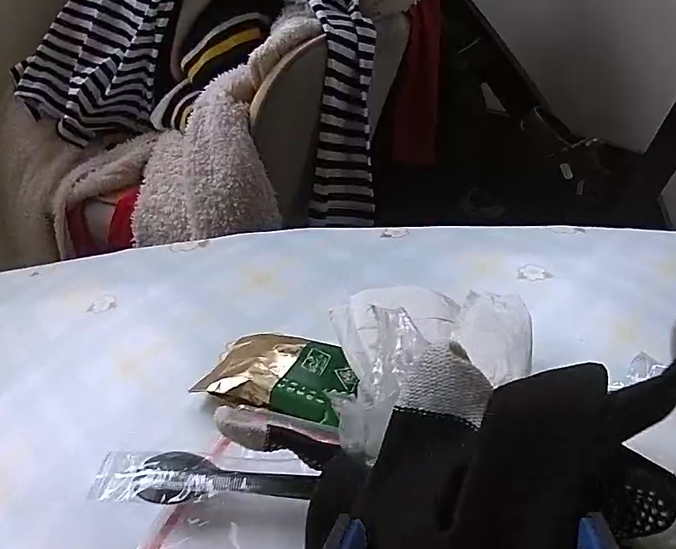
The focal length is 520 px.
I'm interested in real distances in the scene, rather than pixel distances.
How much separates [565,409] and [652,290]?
0.913 feet

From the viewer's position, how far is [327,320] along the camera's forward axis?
1.039 feet

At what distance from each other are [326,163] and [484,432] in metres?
0.492

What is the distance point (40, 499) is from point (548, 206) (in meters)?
0.901

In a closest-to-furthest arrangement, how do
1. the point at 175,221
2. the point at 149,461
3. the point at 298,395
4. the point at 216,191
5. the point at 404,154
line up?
the point at 149,461 < the point at 298,395 < the point at 216,191 < the point at 175,221 < the point at 404,154

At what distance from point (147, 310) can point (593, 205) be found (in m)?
0.762

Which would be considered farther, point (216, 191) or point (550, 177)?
point (550, 177)

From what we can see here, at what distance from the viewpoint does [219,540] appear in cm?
18.0

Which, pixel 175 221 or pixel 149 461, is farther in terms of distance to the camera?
pixel 175 221

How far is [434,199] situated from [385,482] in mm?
839

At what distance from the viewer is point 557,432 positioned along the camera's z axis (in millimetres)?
104

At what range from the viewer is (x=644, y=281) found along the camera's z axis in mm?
334

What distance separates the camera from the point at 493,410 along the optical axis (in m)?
0.111

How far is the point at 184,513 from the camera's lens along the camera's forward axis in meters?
0.191

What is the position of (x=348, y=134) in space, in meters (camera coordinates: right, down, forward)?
(0.006, -0.157, 0.577)

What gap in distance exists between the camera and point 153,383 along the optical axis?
0.934 ft

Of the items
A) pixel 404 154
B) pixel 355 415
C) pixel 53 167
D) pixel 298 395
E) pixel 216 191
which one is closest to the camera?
pixel 355 415

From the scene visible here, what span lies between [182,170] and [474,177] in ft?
1.968

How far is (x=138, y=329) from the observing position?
32.6 centimetres

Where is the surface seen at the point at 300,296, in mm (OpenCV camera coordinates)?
(-24, 13, 338)

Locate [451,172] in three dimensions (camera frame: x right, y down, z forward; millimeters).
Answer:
(196, -188, 928)

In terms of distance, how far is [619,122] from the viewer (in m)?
0.968

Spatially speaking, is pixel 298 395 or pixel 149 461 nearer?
pixel 149 461
